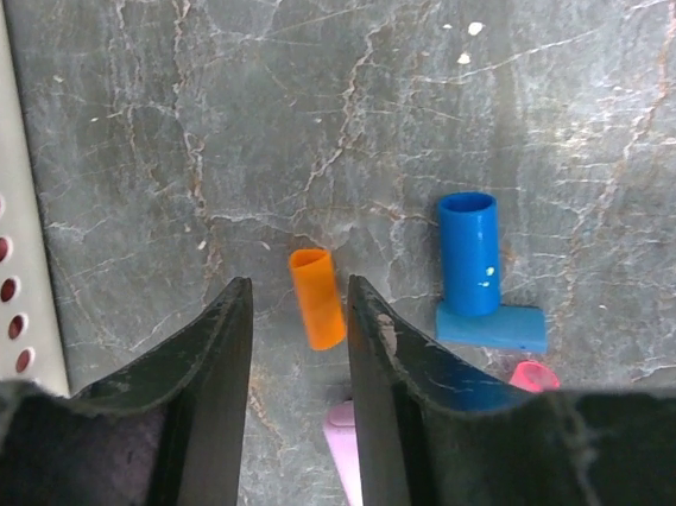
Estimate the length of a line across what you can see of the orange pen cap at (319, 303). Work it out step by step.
Physical size: about 3.3 cm
Edge pixels: (307, 248), (329, 348)
Size in the image = sqrt((329 - 307)^2 + (348 - 248)^2) = 102 px
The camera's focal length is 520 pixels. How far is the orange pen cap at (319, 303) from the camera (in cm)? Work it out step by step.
Depth = focal length * physical size / size in the image = 520 * 3.3 / 102 = 16.8 cm
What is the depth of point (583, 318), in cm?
14.6
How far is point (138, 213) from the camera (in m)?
0.168
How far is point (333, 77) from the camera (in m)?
0.135
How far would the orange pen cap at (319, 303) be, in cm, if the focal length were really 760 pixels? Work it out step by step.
Depth = focal length * physical size / size in the image = 760 * 3.3 / 102 = 24.6 cm
